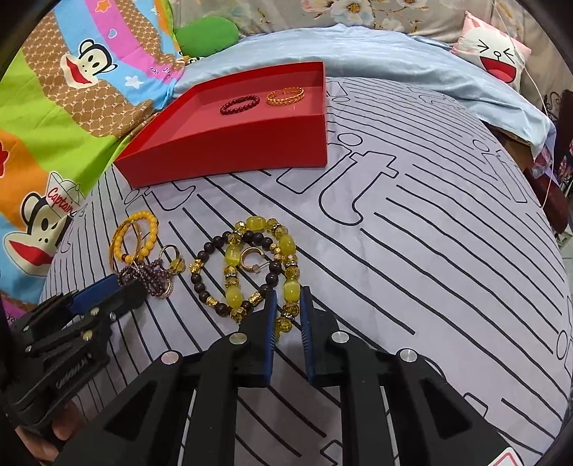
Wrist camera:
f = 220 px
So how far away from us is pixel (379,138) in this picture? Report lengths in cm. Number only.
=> 19.9
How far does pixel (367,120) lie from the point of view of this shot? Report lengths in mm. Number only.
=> 222
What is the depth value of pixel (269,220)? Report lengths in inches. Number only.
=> 6.3
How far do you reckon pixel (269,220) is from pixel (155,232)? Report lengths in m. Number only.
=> 0.109
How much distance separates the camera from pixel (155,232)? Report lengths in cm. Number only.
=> 17.8
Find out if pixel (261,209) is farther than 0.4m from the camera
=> no
